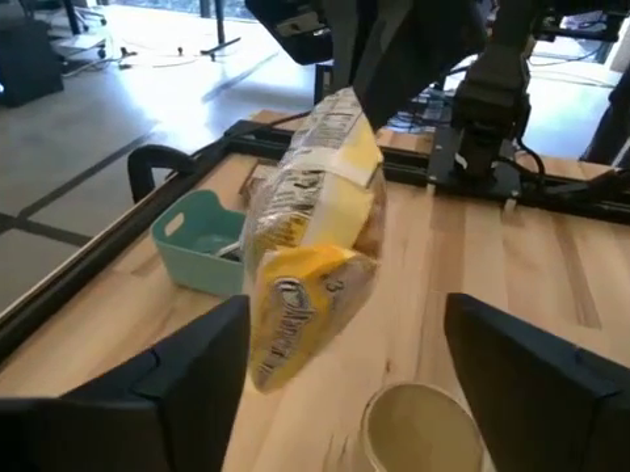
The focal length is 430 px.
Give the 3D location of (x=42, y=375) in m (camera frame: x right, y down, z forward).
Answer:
(-0.216, 0.111, 0.334)

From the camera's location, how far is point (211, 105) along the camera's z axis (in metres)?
3.148

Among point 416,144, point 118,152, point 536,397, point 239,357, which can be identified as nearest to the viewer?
point 536,397

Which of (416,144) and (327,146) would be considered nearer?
(327,146)

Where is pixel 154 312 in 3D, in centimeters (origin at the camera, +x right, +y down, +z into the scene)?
(-14.9, 7.1, 39.3)

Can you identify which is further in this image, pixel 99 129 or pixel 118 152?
pixel 99 129

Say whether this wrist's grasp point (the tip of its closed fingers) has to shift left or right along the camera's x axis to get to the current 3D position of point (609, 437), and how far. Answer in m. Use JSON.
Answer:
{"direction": "right", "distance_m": 0.029}

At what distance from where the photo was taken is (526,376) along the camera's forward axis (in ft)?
0.240

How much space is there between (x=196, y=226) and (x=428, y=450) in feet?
1.113

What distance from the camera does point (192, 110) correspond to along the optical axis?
3065 mm

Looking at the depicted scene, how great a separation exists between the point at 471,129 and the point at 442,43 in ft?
1.274

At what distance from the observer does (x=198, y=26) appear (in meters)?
4.475

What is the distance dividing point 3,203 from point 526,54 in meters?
2.334

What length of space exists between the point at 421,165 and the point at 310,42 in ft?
1.356

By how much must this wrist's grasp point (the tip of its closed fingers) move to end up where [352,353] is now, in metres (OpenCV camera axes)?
(0.022, 0.081, 0.257)

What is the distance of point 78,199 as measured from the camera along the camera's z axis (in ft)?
6.852

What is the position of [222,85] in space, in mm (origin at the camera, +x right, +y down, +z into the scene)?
(-760, -1234, 3496)

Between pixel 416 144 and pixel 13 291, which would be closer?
pixel 416 144

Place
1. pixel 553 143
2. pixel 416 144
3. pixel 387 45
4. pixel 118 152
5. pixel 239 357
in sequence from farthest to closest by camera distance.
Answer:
1. pixel 553 143
2. pixel 118 152
3. pixel 416 144
4. pixel 387 45
5. pixel 239 357

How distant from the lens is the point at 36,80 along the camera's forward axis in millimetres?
3121

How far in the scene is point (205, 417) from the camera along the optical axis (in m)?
0.072

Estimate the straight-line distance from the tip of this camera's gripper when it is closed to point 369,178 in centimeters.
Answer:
5.5

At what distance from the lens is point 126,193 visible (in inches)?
84.52

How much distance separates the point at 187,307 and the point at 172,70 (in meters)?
3.895

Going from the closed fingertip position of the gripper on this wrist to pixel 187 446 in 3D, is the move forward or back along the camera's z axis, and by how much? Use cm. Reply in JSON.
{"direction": "back", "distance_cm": 4.4}

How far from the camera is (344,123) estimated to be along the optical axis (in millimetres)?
158

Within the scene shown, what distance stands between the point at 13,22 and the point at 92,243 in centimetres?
346.7
